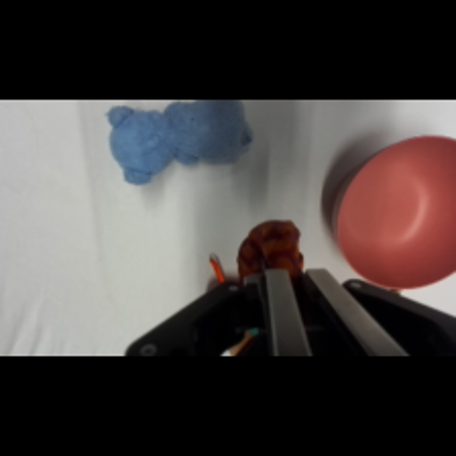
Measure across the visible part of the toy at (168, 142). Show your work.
Real size ≈ 14.7 cm
Opposite edges: (110, 147), (250, 136)
Apparent size = √((250 - 110)² + (147 - 136)²) = 140 px
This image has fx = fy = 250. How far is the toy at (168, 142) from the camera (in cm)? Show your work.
Distance from the camera = focal length · real size / apparent size = 250 · 14.7 / 140 = 26.2 cm
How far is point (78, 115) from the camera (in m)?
0.307
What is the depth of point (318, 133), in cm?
31.0
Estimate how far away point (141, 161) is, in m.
0.252
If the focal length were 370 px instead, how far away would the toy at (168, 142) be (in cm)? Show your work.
Distance from the camera = focal length · real size / apparent size = 370 · 14.7 / 140 = 38.9 cm
